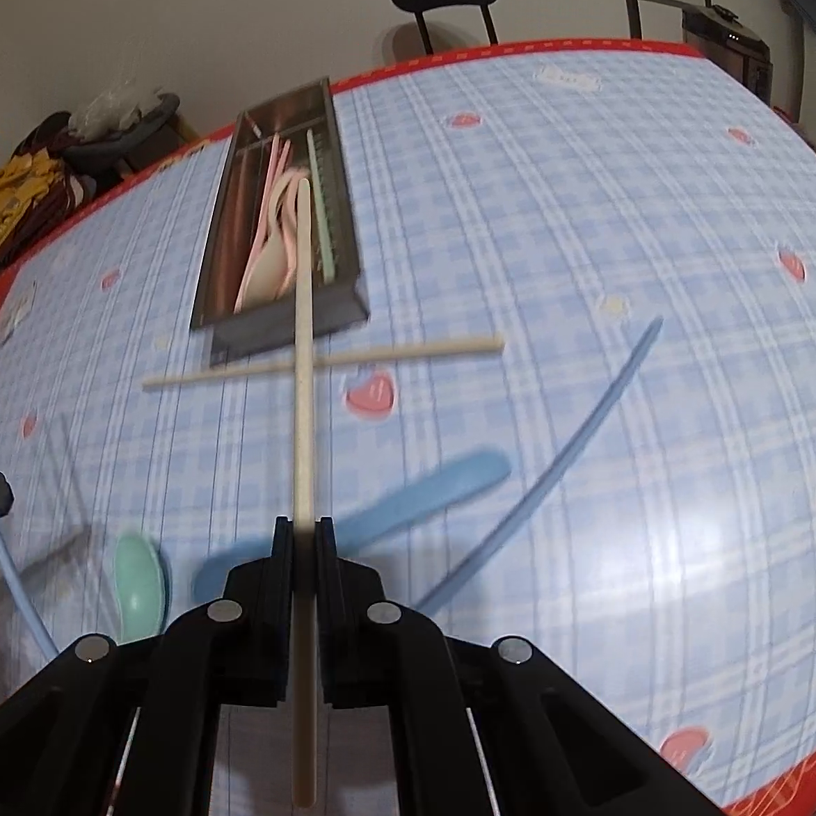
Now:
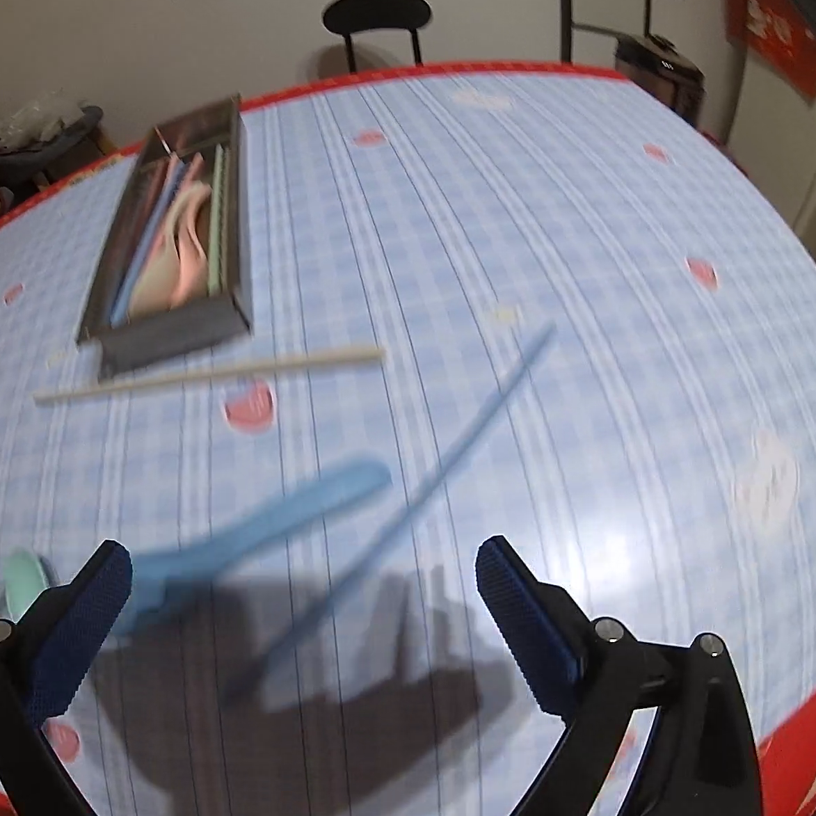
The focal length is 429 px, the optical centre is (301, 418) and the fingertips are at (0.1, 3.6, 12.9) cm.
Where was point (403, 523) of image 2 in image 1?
[520, 513]
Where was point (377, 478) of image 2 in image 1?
[500, 469]
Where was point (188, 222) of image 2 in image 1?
[288, 207]
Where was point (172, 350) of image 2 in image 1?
[288, 336]
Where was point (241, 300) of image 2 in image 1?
[358, 287]
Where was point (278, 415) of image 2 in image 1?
[399, 403]
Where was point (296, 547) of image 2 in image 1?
[417, 536]
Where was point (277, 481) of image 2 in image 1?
[399, 470]
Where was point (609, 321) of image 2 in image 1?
[710, 314]
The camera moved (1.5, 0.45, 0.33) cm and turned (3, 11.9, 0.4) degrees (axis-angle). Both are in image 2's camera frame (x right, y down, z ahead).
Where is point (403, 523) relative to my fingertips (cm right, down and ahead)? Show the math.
Match in image 1: (520, 513)
Lens distortion: too large to triangulate
Estimated depth ≈ 16.5 cm
Right of the camera ≈ 4.1 cm
Down from the camera ≈ 4.2 cm
Offset = (right, down, depth) − fingertips = (4.1, 4.2, 16.5) − (0.1, 3.6, 12.9) = (4.0, 0.6, 3.6) cm
Between the fingers? no
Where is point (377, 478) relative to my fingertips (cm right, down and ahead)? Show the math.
Match in image 1: (500, 469)
Lens distortion: too large to triangulate
Estimated depth ≈ 16.6 cm
Right of the camera = (x − centre x) × depth ÷ focal length = (377 − 301) × 16.6 ÷ 429 = 2.9 cm
Down from the camera = (y − centre y) × depth ÷ focal length = (478 − 418) × 16.6 ÷ 429 = 2.3 cm
Offset = (right, down, depth) − fingertips = (2.9, 2.3, 16.6) − (0.1, 3.6, 12.9) = (2.8, -1.3, 3.7) cm
Between the fingers? no
